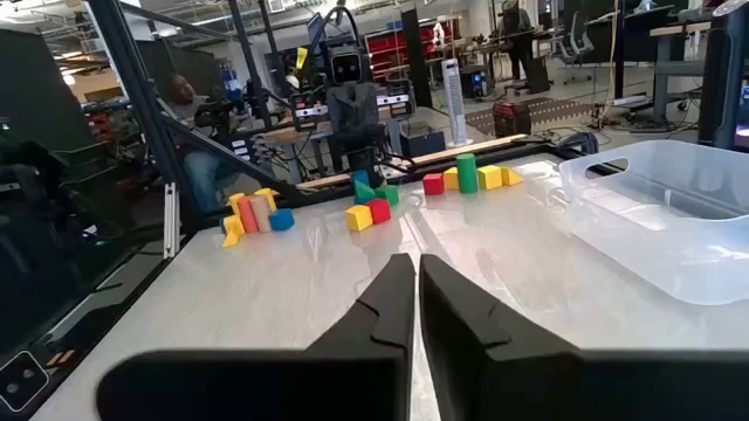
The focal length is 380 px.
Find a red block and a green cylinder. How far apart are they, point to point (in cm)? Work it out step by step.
Red block: at (378, 205), depth ≈ 60.7 cm
Green cylinder: at (466, 159), depth ≈ 63.1 cm
Difference across the image ≈ 16.4 cm
Depth difference = 63.1 - 60.7 = 2.4 cm
Total distance = sqrt(difference across the image^2 + depth difference^2) = sqrt(16.4^2 + 2.4^2) = 16.6 cm
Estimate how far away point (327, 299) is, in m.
0.43
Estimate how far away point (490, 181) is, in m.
0.65
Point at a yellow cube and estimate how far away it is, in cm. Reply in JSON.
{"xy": [357, 214], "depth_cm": 58.7}
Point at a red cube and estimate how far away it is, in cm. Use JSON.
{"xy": [433, 180], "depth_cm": 66.4}
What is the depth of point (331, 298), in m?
0.43
